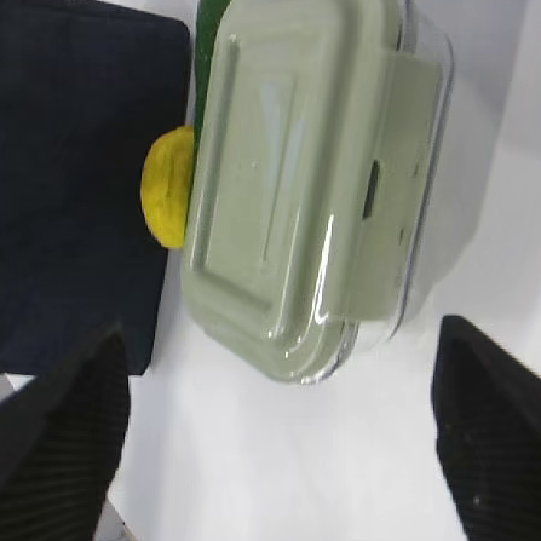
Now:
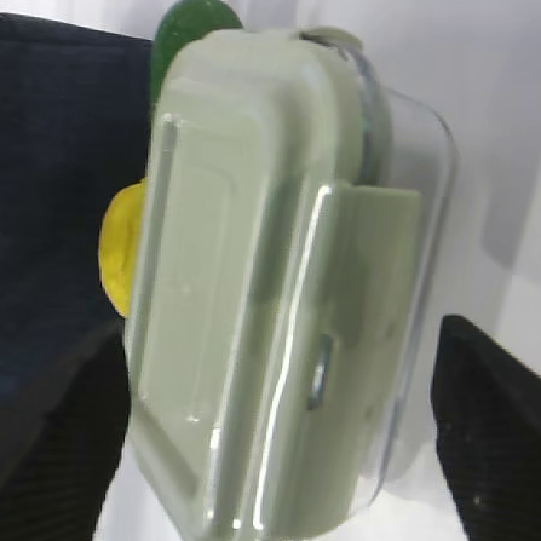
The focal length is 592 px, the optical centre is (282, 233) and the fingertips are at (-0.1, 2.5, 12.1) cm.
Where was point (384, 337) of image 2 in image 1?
[412, 174]
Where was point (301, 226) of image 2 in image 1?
[356, 86]
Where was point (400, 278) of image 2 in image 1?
[422, 130]
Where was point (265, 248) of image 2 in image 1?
[329, 106]
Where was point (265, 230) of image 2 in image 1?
[328, 93]
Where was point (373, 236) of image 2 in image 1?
[406, 91]
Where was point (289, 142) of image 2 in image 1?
[346, 26]
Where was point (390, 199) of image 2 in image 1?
[419, 63]
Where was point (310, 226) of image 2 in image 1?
[363, 84]
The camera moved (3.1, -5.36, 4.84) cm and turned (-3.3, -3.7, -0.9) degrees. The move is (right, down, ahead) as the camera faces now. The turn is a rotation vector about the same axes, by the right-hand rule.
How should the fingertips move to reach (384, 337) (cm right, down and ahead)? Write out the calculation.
Same point in image 1: (412, 174)
Lens distortion: small
Corrected for the turn = (412, 174) rotated by (3.3, 3.7, 0.9) degrees = (455, 140)
Disparity in y = 140 - 337 = -197 px
Pixels from centre = 140 - 233 = -93 px
Depth = (focal length * move down - pixels from centre * move ahead) / disparity = (592 * (-5.36) - (-93) * 4.84) / (-197) = (-3173.12 - (-450.12)) / (-197) = -2723 / (-197) = 13.8 cm
Right of the camera = (x - centre x) * depth / focal length = (384 - 282) * 13.8 / 592 = 2.4 cm
Down from the camera = (y - centre y) * depth / focal length = (337 - 233) * 13.8 / 592 = 2.4 cm
From the fingertips = (right, down, depth) - fingertips = (2.4, 2.4, 13.8) - (-0.1, 2.5, 12.1) = (2.5, -0.1, 1.7) cm
Would the fingertips close on that exact spot? no
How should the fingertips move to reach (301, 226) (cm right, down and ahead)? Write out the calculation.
Same point in image 1: (356, 86)
Lens distortion: small
Corrected for the turn = (356, 86) rotated by (3.3, 3.7, 0.9) degrees = (399, 49)
Disparity in y = 49 - 226 = -177 px
Pixels from centre = 49 - 233 = -184 px
Depth = (focal length * move down - pixels from centre * move ahead) / disparity = (592 * (-5.36) - (-184) * 4.84) / (-177) = (-3173.12 - (-890.56)) / (-177) = -2282.56 / (-177) = 12.9 cm
Right of the camera = (x - centre x) * depth / focal length = (301 - 282) * 12.9 / 592 = 0.4 cm
Down from the camera = (y - centre y) * depth / focal length = (226 - 233) * 12.9 / 592 = -0.2 cm
From the fingertips = (right, down, depth) - fingertips = (0.4, -0.2, 12.9) - (-0.1, 2.5, 12.1) = (0.5, -2.7, 0.8) cm
Would the fingertips close on that exact spot? no
